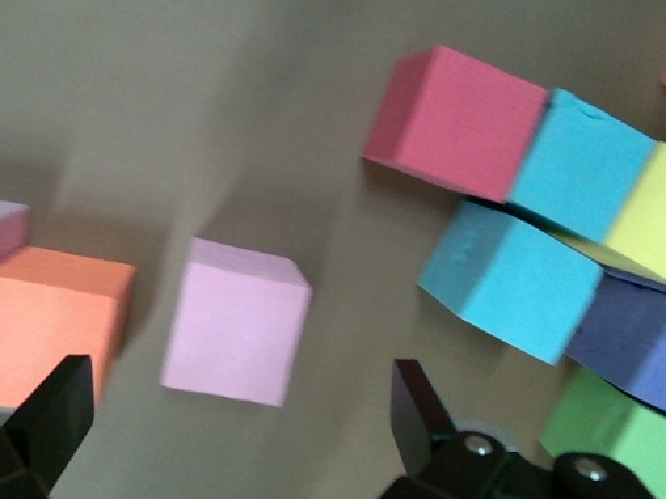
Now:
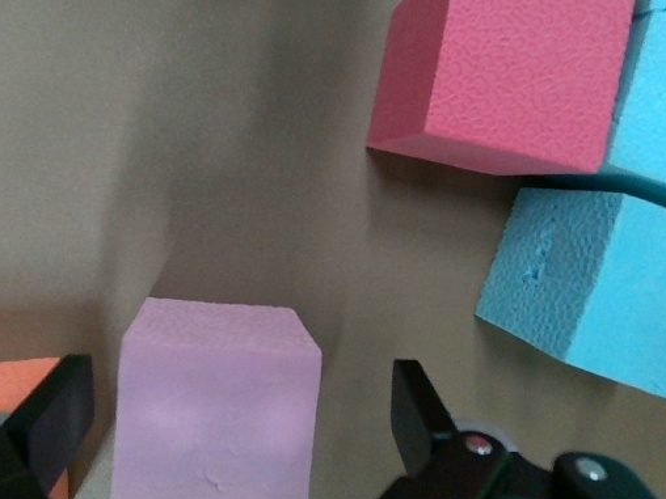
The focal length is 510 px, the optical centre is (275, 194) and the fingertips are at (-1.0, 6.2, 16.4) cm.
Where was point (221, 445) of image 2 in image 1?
[238, 333]
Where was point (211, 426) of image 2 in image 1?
[233, 321]
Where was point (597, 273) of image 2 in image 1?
[490, 265]
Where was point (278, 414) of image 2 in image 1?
[277, 319]
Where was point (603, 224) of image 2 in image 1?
[502, 236]
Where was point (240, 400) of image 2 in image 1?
[253, 308]
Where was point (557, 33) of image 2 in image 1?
[491, 110]
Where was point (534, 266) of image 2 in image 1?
[458, 255]
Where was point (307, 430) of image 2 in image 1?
[295, 330]
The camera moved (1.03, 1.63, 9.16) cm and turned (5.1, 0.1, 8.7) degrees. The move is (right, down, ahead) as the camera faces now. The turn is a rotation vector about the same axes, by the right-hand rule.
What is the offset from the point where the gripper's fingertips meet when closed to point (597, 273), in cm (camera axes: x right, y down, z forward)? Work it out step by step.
In image 1: (490, 265)
Lens distortion: small
Without the rotation = (490, 265) rotated by (-5.1, -0.1, -8.7) degrees = (504, 278)
Shift in x = 504 - 597 = -93 px
Pixels from centre = 504 - 275 = 229 px
Depth = (focal length * move right - pixels from centre * move ahead) / shift = (510 * 1.03 - 229 * 9.16) / (-93) = (525.3 - 2097.64) / (-93) = -1572.34 / (-93) = 16.9 cm
Right of the camera: about 10.8 cm
Down from the camera: about 2.7 cm
Offset = (right, down, depth) - fingertips = (10.8, 2.7, 16.9) - (-1.0, 6.2, 16.4) = (11.8, -3.5, 0.5) cm
Would closing now pinch that exact spot? no
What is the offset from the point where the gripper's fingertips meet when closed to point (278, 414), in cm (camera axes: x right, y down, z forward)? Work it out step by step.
In image 1: (277, 319)
Lens distortion: small
Without the rotation = (277, 319) rotated by (-5.1, -0.1, -8.7) degrees = (299, 366)
Shift in y = 366 - 414 = -48 px
Pixels from centre = 366 - 194 = 172 px
Depth = (focal length * move down - pixels from centre * move ahead) / shift = (510 * 1.63 - 172 * 9.16) / (-48) = (831.3 - 1575.52) / (-48) = -744.22 / (-48) = 15.5 cm
Right of the camera = (x - centre x) * depth / focal length = (278 - 275) * 15.5 / 510 = 0.1 cm
Down from the camera = (y - centre y) * depth / focal length = (414 - 194) * 15.5 / 510 = 6.7 cm
Offset = (right, down, depth) - fingertips = (0.1, 6.7, 15.5) - (-1.0, 6.2, 16.4) = (1.1, 0.5, -0.9) cm
Would closing now pinch that exact spot? yes
